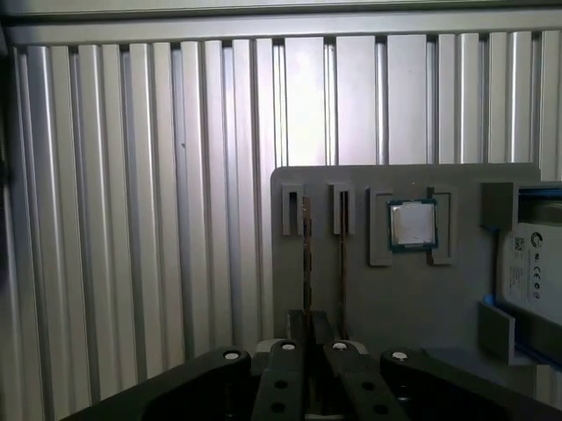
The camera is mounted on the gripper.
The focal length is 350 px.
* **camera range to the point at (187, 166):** 269mm
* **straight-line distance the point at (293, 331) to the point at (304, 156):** 160mm
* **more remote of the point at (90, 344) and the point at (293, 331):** The point at (90, 344)
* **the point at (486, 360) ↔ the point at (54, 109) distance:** 392mm
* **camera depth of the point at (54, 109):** 268mm
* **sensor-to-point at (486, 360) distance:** 270mm
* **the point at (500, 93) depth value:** 264mm
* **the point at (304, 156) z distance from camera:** 268mm
